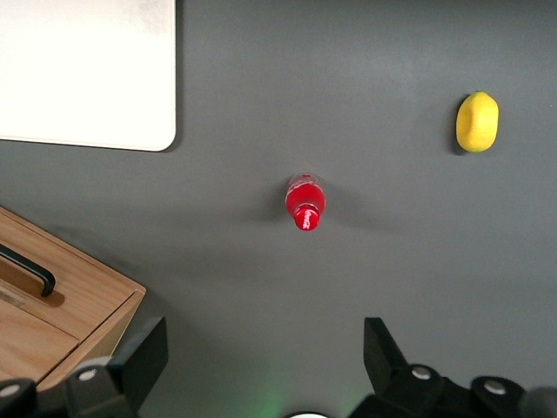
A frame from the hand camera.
How far is the point at 217,213 away from the black handle at 32,268? A rough figure will do.
=> 27 cm.
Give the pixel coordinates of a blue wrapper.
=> No blue wrapper in this image.
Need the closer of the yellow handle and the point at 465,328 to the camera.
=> Not visible.
